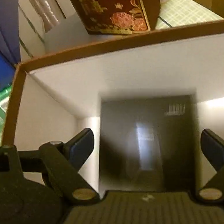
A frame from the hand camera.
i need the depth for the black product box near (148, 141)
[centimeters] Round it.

18 cm

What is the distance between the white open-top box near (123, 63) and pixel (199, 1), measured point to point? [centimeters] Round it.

53 cm

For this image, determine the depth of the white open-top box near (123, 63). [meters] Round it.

0.16 m

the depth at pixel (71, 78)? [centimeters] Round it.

18 cm

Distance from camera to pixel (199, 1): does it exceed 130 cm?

No

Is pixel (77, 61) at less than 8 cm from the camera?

No

